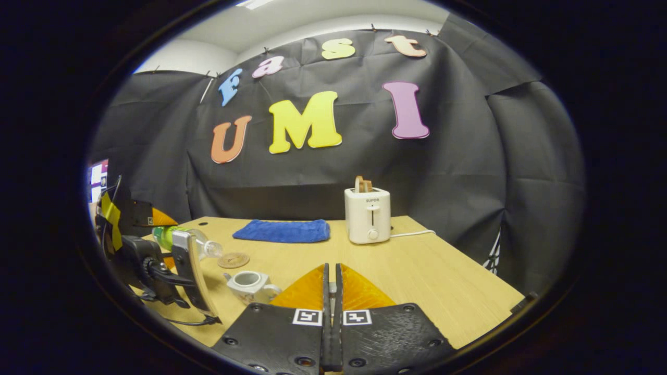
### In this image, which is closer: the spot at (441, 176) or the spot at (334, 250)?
The spot at (334, 250).

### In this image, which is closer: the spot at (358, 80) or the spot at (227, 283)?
The spot at (227, 283).

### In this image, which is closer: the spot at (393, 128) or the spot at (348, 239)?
The spot at (348, 239).

